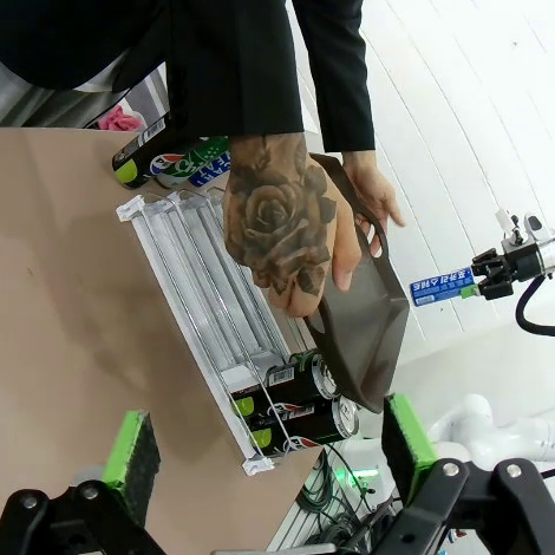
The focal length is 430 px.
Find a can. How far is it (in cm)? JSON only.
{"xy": [327, 422], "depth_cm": 47.5}
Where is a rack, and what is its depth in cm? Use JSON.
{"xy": [223, 313], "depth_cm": 59.8}
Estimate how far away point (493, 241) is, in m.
1.86
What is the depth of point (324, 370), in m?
0.49
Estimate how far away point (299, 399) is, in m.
0.48
